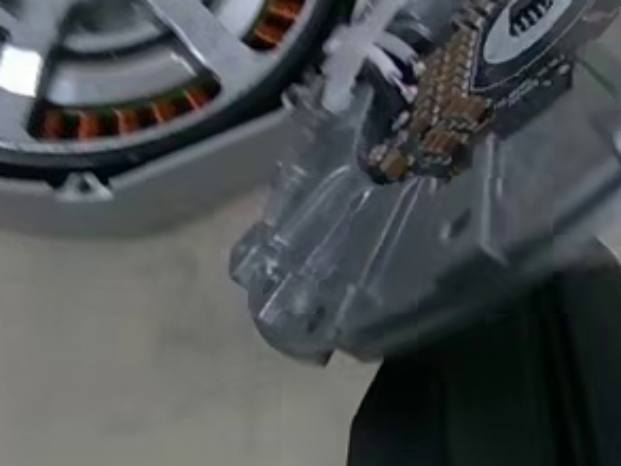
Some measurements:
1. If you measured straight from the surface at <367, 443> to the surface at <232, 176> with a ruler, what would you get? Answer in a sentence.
The distance is about 8 cm.
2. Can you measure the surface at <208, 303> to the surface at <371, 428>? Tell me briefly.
approx 8 cm
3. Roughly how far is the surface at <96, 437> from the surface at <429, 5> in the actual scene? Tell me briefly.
Around 8 cm, point to point.
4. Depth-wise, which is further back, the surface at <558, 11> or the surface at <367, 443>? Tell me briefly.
The surface at <558, 11>, I'd say.
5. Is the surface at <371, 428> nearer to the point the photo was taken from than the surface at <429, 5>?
Yes.
